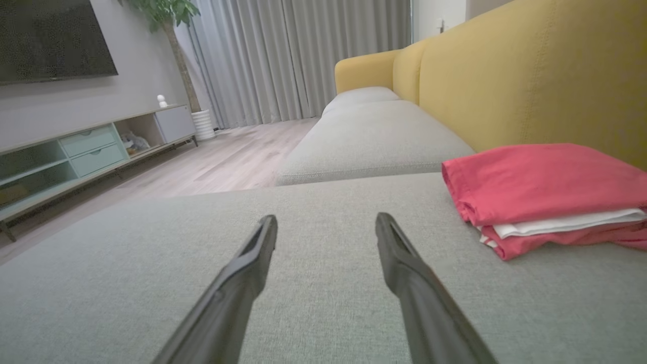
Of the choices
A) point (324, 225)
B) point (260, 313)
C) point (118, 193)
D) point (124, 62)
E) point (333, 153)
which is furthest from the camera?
point (124, 62)

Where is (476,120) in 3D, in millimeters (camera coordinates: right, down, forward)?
(418, -222, 673)

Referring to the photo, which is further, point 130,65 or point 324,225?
point 130,65

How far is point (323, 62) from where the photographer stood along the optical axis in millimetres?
3305

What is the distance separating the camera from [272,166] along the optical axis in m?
1.838

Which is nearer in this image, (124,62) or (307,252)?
(307,252)

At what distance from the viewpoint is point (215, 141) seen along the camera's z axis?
3021 mm

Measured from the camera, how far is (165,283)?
0.273 m

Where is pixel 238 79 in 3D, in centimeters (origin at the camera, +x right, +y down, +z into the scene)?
(-122.5, -175.2, 354.4)

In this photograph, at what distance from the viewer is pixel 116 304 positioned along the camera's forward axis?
10.14 inches

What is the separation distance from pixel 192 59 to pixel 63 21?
1.780 meters

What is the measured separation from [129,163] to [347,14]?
9.599 ft

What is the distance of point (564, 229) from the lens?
8.86 inches

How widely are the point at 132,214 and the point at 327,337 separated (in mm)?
474

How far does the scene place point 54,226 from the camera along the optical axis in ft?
4.788

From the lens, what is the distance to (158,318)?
233 millimetres

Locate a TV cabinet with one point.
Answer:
(75,151)

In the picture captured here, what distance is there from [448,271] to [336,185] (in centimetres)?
25.9
